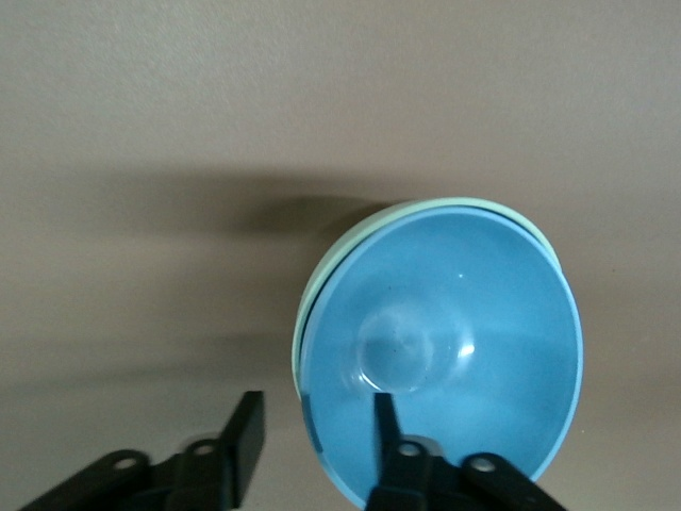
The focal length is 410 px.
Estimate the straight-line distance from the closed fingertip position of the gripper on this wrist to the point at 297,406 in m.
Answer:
0.09

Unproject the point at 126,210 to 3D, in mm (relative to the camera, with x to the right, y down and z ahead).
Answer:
(-98, -22, 185)

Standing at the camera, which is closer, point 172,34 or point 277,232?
point 172,34

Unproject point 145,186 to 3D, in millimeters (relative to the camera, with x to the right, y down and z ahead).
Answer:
(-89, -33, 184)

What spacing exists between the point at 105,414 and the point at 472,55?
0.26 metres

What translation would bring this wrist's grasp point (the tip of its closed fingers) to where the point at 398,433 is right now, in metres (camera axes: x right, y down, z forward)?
(0.027, -0.008, -0.036)

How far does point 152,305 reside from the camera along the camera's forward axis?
203mm

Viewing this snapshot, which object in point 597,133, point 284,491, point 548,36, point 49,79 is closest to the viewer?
point 49,79

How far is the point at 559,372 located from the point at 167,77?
8.54 inches

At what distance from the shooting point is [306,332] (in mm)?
165

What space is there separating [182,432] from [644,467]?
1.209ft

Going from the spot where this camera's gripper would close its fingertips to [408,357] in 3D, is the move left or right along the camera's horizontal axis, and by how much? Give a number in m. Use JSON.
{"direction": "right", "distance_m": 0.045}

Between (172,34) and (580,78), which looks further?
(580,78)

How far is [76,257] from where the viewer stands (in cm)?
18.6

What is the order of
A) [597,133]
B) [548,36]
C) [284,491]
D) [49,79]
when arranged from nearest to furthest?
[49,79], [548,36], [597,133], [284,491]

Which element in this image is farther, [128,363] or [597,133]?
[597,133]

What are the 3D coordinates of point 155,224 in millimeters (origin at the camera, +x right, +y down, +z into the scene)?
(-87, -17, 190)

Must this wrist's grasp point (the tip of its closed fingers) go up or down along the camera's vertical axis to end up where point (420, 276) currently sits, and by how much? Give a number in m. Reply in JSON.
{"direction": "up", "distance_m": 0.054}

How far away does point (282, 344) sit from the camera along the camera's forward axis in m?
0.23

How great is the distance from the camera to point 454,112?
0.679ft

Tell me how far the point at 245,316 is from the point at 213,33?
0.435 ft

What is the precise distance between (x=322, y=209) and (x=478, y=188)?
87 millimetres

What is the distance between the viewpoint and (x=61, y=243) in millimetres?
183

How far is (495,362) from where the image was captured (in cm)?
21.1

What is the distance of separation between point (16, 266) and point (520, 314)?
9.16 inches

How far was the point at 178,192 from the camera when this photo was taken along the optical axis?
18.8 centimetres

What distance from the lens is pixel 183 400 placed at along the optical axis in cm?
22.5
